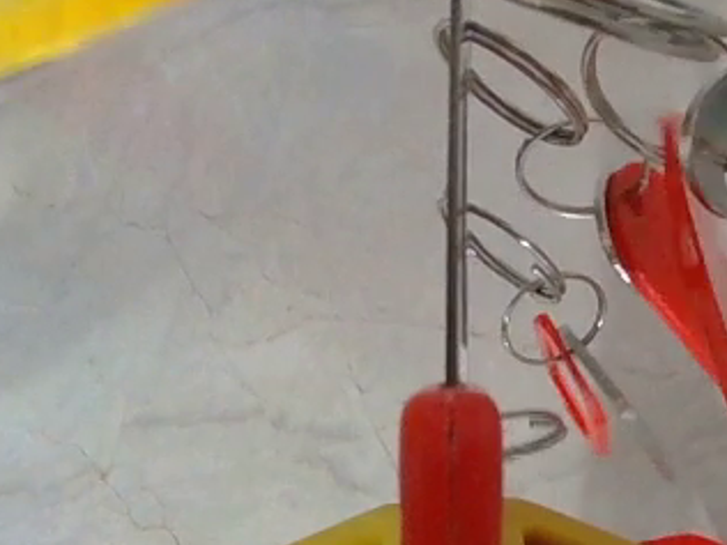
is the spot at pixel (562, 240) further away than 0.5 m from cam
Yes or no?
No

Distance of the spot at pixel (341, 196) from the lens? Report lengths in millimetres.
Around 323 mm

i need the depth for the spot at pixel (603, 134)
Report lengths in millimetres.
Around 266 mm

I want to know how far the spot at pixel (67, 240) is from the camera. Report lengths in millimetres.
Around 419 mm

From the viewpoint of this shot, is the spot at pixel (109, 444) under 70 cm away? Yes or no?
Yes

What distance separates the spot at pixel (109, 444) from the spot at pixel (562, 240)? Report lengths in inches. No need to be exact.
Around 7 in

